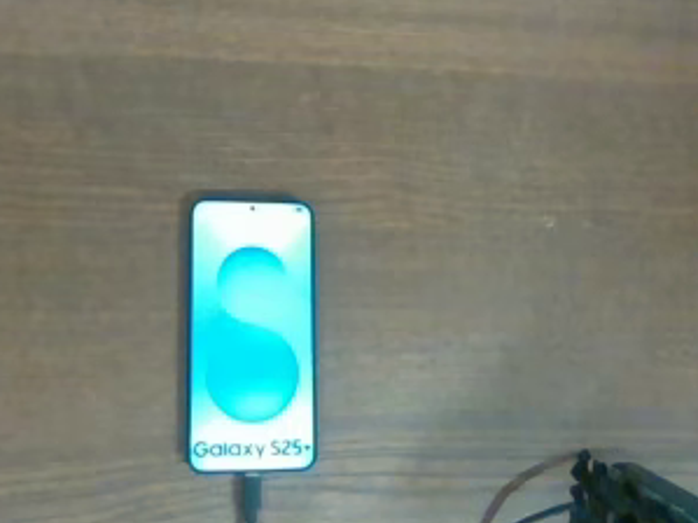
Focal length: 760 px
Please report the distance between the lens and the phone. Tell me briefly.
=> It's roughly 0.452 metres from the lens.
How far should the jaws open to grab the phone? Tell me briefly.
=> That'd be about 0.075 metres.
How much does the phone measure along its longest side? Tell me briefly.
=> 0.158 metres end to end.
